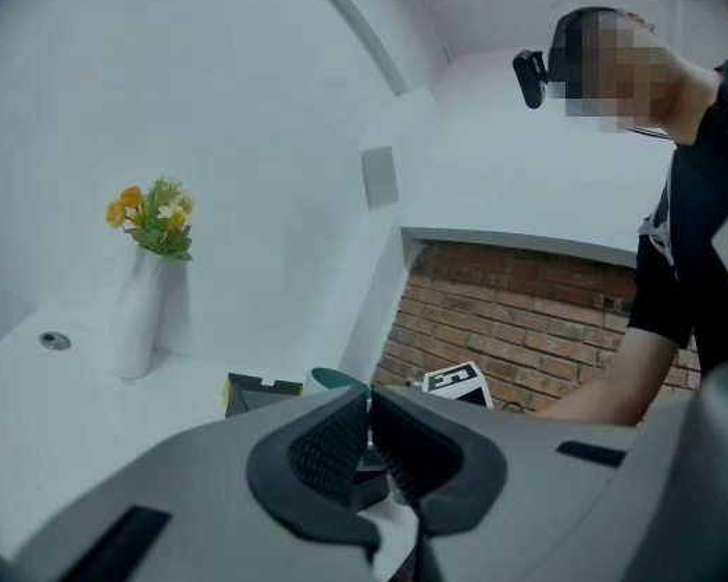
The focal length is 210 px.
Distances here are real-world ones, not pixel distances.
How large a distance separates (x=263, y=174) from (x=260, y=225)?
0.141 meters

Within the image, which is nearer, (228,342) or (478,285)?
(228,342)

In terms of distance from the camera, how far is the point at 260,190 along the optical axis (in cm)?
50.0

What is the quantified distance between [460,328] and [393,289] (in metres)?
0.288

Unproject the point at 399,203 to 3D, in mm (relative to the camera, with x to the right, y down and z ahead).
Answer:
(132, -328, 743)

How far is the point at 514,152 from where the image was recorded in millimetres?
585

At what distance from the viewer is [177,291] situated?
0.400m

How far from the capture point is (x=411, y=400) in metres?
0.086

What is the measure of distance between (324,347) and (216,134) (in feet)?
2.301

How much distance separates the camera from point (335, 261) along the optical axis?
75.0 cm

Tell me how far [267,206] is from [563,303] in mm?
922

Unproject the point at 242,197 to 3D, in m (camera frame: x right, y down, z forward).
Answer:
(-0.312, -0.238, 0.469)

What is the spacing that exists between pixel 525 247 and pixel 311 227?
0.692 meters

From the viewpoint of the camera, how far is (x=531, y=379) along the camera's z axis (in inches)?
19.36

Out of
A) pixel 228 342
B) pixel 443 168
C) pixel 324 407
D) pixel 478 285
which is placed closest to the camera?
pixel 324 407

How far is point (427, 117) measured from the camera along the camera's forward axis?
32.27 inches

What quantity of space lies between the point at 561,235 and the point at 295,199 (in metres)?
0.780

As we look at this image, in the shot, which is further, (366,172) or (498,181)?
(366,172)

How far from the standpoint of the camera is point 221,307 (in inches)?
19.34

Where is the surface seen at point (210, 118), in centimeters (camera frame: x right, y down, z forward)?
(-36.6, -40.7, 34.6)

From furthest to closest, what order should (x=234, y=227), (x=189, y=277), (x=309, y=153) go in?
(x=309, y=153)
(x=234, y=227)
(x=189, y=277)

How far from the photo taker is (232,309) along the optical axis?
1.694ft
